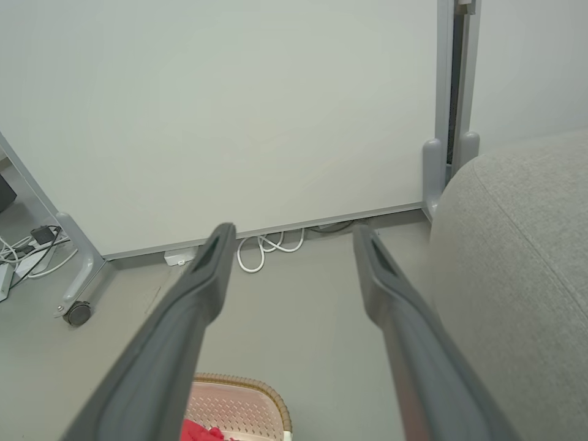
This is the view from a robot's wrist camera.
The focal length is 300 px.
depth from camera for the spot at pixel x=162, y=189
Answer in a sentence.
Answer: The camera sees the spot at pixel x=162, y=189 at a depth of 744 mm.
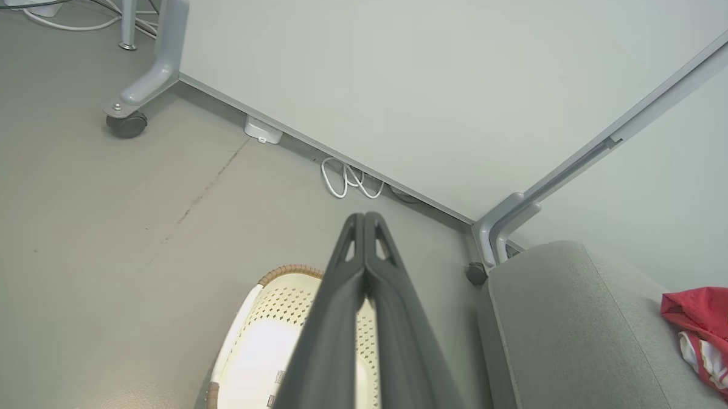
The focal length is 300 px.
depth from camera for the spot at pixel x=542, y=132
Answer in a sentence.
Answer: The camera sees the spot at pixel x=542, y=132 at a depth of 716 mm.
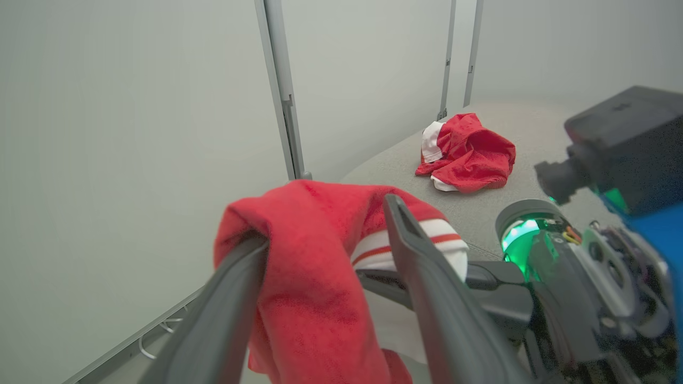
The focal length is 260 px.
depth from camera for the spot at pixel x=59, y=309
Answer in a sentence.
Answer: The camera sees the spot at pixel x=59, y=309 at a depth of 473 mm.
